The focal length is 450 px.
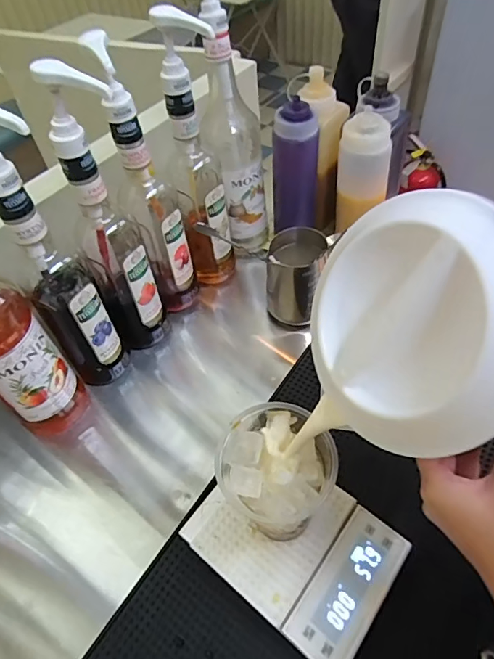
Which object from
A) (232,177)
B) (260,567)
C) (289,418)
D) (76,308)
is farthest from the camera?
(232,177)

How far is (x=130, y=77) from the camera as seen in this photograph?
850 mm

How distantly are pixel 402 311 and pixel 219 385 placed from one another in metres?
0.671

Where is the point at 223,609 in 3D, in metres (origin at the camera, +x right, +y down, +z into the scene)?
(-0.022, 0.263, 0.442)

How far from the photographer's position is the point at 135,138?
0.479 metres

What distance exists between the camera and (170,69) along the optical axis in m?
0.472

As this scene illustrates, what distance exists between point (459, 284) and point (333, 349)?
0.095 m

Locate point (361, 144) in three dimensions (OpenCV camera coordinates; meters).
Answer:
(0.139, -0.225, 0.532)

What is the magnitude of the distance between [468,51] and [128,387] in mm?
1266

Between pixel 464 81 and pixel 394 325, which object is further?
pixel 464 81

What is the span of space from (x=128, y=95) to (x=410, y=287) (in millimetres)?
358

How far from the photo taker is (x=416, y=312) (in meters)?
0.267

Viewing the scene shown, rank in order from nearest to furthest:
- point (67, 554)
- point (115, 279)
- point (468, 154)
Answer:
1. point (115, 279)
2. point (67, 554)
3. point (468, 154)

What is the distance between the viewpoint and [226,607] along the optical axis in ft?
1.452

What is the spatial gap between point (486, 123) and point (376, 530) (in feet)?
4.491

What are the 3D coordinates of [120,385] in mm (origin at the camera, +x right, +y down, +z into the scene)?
(-176, 76, 626)

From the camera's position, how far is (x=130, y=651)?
42.8 cm

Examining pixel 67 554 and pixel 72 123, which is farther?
pixel 67 554

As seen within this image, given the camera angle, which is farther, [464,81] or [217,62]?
[464,81]

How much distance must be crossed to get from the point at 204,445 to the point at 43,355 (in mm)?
477

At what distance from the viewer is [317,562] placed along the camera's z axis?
1.405 ft

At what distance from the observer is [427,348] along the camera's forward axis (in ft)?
0.855

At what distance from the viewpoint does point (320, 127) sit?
0.613m
